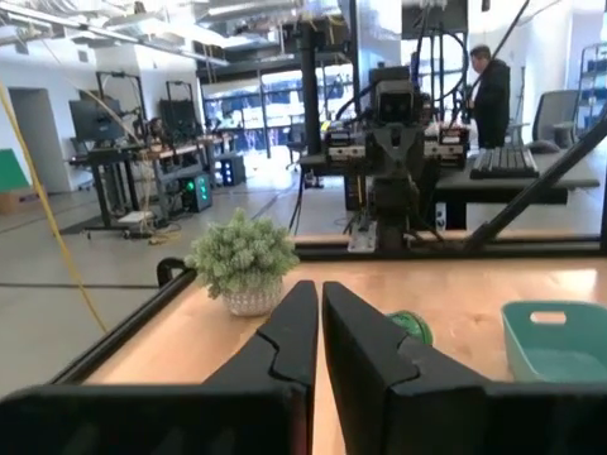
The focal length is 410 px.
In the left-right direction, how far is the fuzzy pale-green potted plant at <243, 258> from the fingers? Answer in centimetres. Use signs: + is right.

-6.5

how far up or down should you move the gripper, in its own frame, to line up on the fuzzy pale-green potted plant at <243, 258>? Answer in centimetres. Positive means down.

16.1

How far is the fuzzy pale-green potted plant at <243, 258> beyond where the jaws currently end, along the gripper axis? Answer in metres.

0.396

